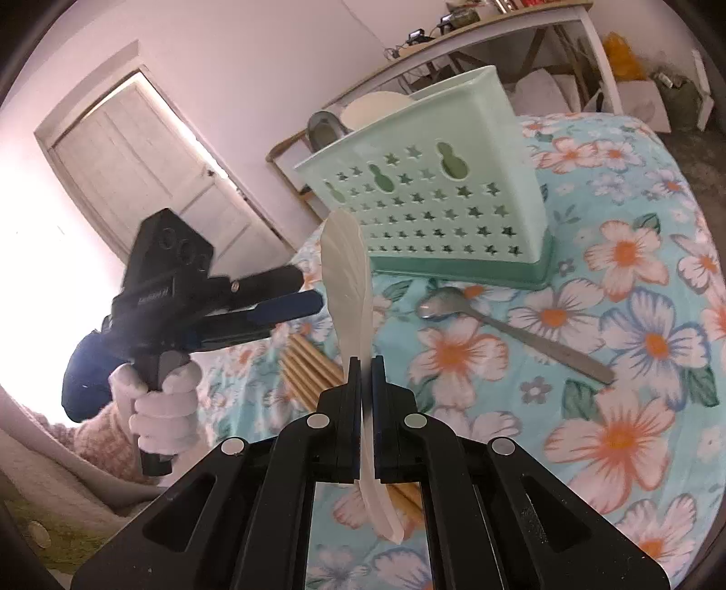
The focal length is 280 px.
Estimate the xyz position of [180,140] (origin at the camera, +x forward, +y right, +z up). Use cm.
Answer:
(120.9, -116.8, 97.3)

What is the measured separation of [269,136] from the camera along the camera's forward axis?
1.37 meters

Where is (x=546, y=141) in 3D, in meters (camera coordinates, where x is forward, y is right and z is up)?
(0.224, 0.193, 0.172)

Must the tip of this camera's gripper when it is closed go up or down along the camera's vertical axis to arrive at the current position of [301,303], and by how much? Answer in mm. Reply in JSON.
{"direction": "up", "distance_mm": 34}

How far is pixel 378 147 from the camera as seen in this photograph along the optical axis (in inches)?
5.85

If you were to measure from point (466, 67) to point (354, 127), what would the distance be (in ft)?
6.59

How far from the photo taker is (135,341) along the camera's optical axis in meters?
0.14

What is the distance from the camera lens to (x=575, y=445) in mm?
88

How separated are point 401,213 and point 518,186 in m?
0.09

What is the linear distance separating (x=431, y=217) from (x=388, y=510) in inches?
6.81

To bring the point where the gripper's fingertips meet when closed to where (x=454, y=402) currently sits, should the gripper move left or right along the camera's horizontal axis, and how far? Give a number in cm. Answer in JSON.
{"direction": "right", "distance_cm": 4.5}

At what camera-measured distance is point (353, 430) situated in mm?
73

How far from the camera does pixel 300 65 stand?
1.33 m

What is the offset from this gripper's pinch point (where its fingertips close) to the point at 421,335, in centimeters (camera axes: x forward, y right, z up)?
(5.8, 3.4, 1.1)

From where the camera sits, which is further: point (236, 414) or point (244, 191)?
point (244, 191)

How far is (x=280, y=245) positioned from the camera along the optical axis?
1.84 meters

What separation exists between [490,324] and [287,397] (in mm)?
169

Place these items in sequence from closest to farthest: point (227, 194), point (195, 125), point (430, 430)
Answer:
point (430, 430) → point (195, 125) → point (227, 194)

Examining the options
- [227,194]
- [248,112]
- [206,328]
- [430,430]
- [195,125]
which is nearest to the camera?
[430,430]

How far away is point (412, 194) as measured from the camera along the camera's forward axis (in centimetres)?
16.8

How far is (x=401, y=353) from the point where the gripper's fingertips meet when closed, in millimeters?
60

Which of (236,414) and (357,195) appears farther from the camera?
(236,414)

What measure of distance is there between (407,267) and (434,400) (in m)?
0.12

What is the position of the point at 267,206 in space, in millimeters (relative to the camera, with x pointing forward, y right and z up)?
(1510, -606, 545)

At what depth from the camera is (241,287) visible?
0.506 feet

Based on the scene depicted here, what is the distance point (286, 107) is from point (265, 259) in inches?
40.23

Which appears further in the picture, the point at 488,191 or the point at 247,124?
the point at 247,124
